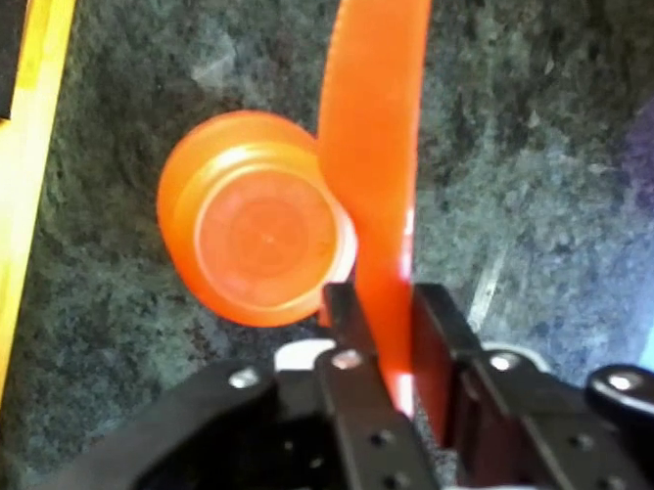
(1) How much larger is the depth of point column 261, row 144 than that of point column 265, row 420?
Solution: About 3.8 inches.
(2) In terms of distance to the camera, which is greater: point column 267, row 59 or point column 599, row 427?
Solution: Point column 267, row 59.
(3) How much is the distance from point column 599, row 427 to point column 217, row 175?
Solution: About 5.3 inches.
